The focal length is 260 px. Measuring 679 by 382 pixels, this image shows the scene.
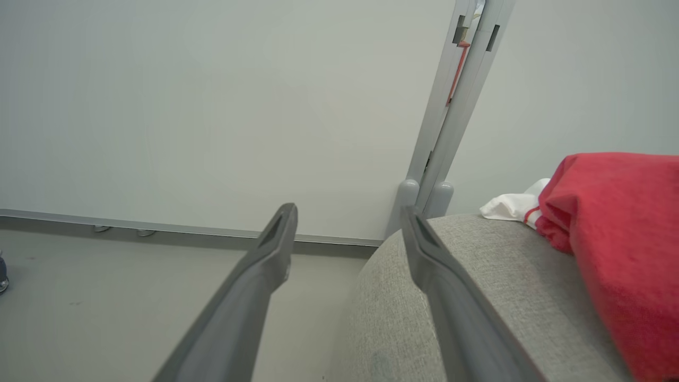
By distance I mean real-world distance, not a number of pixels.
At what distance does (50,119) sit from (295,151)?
1.299 ft

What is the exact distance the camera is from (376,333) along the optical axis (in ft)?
0.57

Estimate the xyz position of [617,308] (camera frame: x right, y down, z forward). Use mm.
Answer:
(122, 52, 106)

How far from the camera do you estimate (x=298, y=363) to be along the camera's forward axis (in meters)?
0.39

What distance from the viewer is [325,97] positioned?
1.316ft

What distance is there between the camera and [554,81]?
1.301ft

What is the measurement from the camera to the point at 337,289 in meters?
0.51

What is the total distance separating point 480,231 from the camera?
0.20 metres

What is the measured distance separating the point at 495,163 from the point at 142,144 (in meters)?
0.61

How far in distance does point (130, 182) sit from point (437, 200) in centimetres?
56.1

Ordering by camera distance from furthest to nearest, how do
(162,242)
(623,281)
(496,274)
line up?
(162,242)
(496,274)
(623,281)

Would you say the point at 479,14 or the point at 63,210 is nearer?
the point at 479,14

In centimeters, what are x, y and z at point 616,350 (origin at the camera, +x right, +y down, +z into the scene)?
(13.1, 7.7, 11.4)

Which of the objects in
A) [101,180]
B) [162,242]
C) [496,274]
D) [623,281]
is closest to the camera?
[623,281]

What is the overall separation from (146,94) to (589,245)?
0.52 meters

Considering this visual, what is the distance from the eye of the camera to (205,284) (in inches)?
19.31

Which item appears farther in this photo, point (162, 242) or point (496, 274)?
point (162, 242)

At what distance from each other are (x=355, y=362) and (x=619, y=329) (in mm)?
152

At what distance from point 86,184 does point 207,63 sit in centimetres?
33.2

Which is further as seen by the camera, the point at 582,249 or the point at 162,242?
the point at 162,242

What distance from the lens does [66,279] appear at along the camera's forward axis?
0.46m

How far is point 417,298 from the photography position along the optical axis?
16.4cm

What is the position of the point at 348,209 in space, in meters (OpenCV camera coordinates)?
(0.019, 0.039, 0.506)
